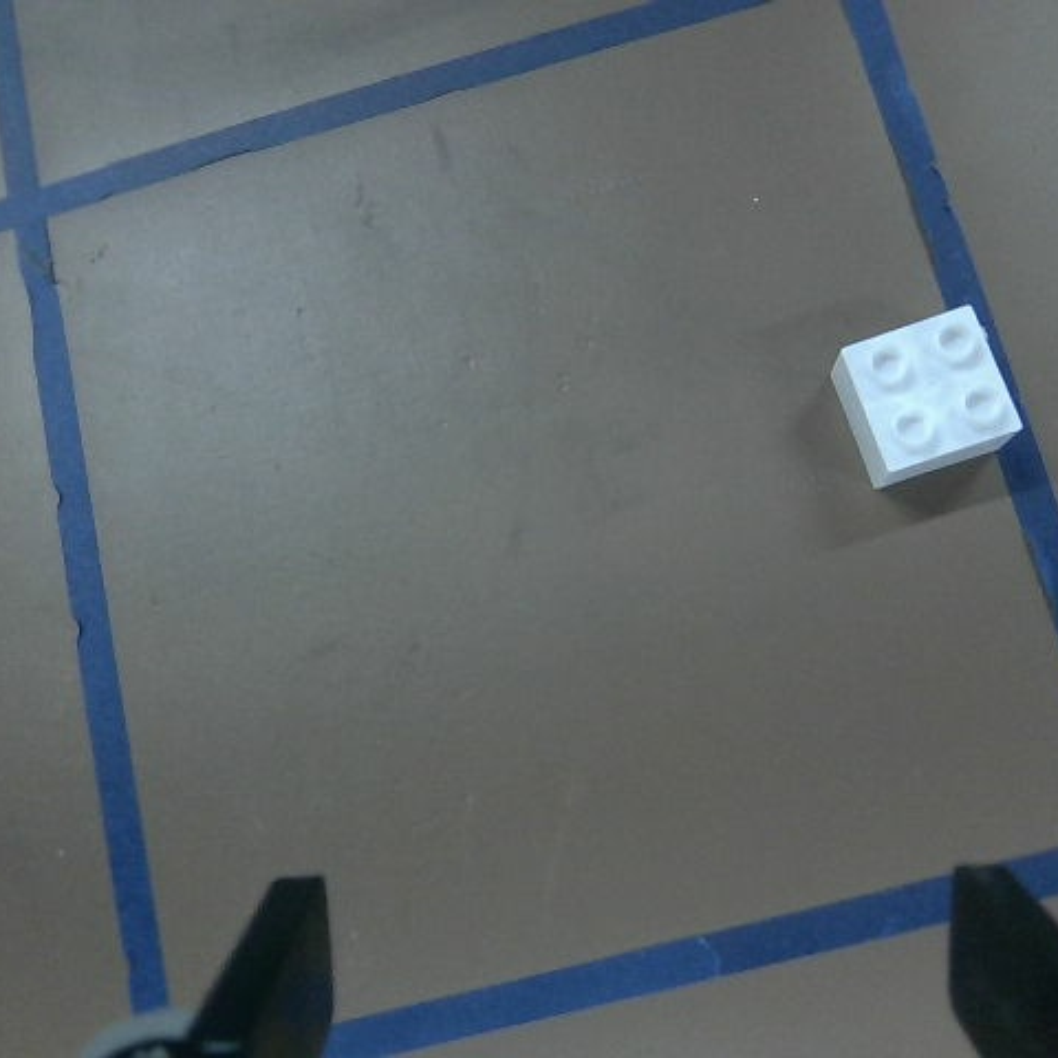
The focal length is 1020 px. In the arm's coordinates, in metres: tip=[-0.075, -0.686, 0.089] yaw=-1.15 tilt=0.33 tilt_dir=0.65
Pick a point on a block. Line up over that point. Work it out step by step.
Block: at (922, 391)
Spot straight below the gripper: (642, 852)
Gap right in the picture ≈ 0.069 m
Gap up in the picture ≈ 0.103 m
Picture right, in the arm's axes = (cos(yaw), sin(yaw)) = (cos(-1.15), sin(-1.15)) = (0.408, -0.913)
Picture up, in the arm's axes = (-sin(yaw), cos(yaw)) = (0.913, 0.408)
Move = gap right · picture right + gap up · picture up = 0.069 · (0.408, -0.913) + 0.103 · (0.913, 0.408) = (0.122, -0.021) m
Target = tip + move = (-0.075, -0.686) + (0.122, -0.021) = (0.047, -0.707) m
Length of the move = √(0.122² + (-0.021)²) = 0.124 m
Lined up already (within 0.02 m)? 0.124 ≥ 0.02, so no
